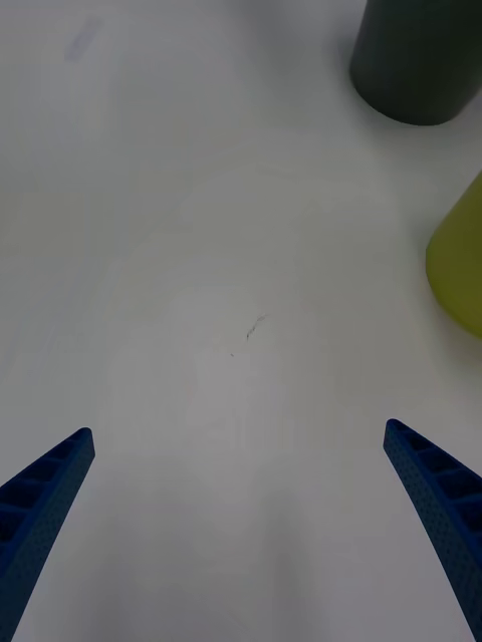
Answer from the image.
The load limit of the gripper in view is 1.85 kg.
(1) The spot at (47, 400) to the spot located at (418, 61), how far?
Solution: About 19.5 inches
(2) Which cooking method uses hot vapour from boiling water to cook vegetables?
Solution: Steaming
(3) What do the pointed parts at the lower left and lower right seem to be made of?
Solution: Plastic or rubber
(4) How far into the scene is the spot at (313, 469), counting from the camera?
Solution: About 12.5 inches
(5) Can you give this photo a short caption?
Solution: Gripper above a mostly bare white surface
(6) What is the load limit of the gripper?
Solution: The gripper's load limit is 1.85 kg.
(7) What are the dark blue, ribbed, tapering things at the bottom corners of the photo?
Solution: The gripper's fingers
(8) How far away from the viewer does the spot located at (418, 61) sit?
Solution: About 16.3 inches
